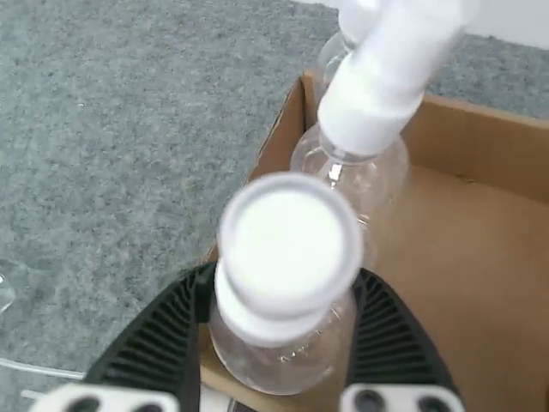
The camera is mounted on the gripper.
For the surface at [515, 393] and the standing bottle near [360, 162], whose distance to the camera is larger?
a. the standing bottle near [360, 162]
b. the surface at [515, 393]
b
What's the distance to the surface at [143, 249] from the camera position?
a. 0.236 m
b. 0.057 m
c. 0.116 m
a
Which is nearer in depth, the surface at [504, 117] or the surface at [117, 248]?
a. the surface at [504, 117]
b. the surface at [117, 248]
a
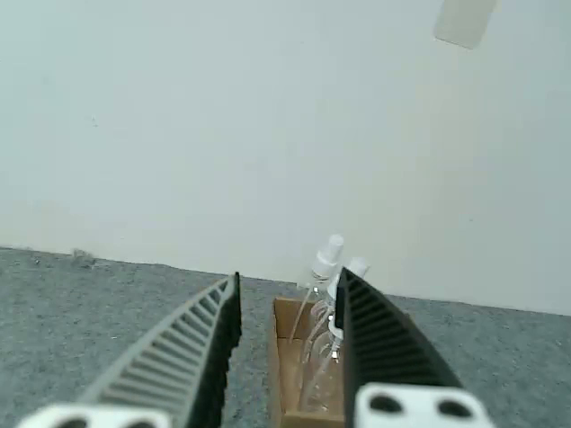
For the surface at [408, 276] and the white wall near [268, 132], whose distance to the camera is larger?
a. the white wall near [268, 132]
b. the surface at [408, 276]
b
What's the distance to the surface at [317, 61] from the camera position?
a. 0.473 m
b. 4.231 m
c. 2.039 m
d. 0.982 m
a
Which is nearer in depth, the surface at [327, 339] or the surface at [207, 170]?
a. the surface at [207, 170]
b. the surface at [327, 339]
b
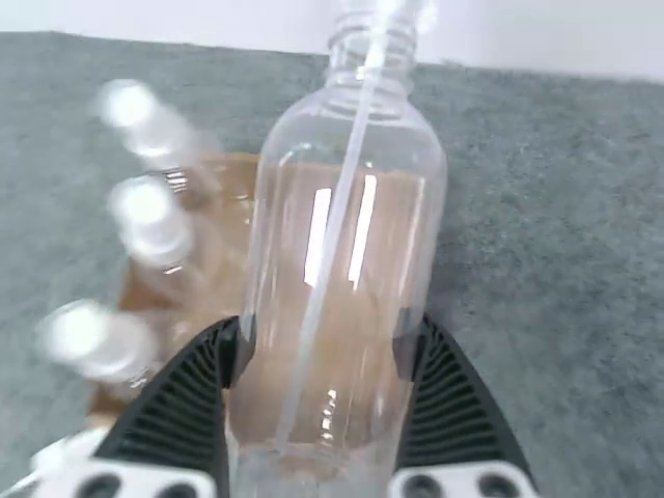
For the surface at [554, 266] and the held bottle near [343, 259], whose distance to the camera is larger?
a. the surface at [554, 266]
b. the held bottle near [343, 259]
a
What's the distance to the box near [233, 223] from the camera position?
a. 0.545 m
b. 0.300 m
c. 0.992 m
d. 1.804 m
b
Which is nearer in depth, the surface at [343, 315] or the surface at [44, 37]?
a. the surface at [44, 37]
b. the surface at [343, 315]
b
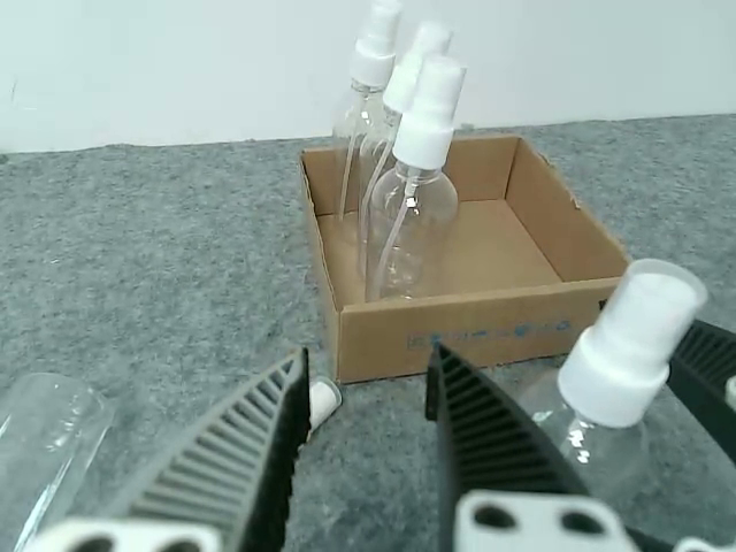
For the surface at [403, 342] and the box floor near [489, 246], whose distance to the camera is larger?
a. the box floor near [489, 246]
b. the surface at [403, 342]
a
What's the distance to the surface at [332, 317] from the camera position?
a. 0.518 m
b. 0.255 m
b
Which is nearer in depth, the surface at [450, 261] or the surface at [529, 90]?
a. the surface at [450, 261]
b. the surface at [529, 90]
a
